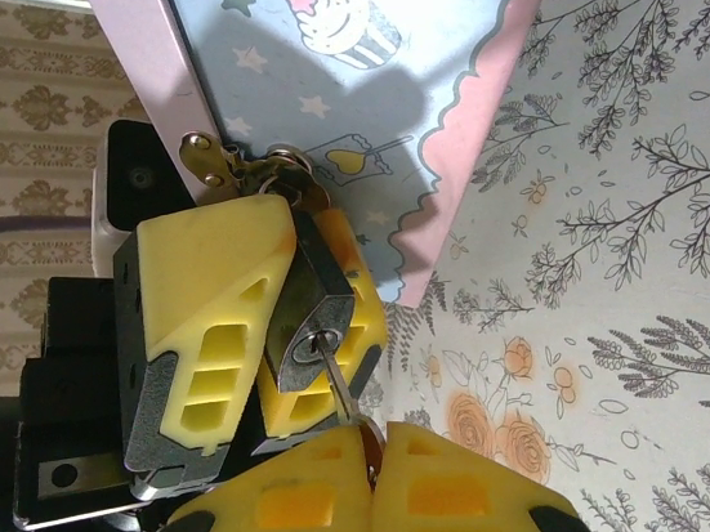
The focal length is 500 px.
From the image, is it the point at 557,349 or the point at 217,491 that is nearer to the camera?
the point at 217,491

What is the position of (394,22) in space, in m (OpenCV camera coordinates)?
(0.007, -0.040, 0.082)

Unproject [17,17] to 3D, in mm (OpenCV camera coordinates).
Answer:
(-490, -361, 728)

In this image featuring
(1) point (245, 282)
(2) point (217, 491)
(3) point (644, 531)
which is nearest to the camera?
(2) point (217, 491)

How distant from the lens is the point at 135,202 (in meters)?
0.176

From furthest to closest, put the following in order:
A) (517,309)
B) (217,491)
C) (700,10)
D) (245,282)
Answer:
(517,309) > (700,10) > (245,282) > (217,491)

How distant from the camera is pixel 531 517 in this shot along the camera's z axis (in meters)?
0.061

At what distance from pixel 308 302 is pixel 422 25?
0.055 meters

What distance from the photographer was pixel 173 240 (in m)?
0.110

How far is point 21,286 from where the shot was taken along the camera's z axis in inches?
27.12

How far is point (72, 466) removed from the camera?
13.5 cm

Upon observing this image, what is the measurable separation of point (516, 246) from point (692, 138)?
8.3 cm

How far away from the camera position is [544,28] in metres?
0.192

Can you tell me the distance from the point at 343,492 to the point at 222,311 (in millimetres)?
47

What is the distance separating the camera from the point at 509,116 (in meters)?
0.213

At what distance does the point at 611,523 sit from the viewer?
0.556 ft

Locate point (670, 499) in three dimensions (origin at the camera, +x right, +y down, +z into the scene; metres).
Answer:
(0.095, 0.070, 0.149)

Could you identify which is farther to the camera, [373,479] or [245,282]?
[245,282]

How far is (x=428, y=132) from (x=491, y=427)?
172 mm

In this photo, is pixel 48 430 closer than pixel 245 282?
No

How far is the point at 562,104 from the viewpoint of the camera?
0.184 m

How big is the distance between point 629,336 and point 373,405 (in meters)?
0.227

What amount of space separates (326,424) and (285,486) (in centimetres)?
6.8
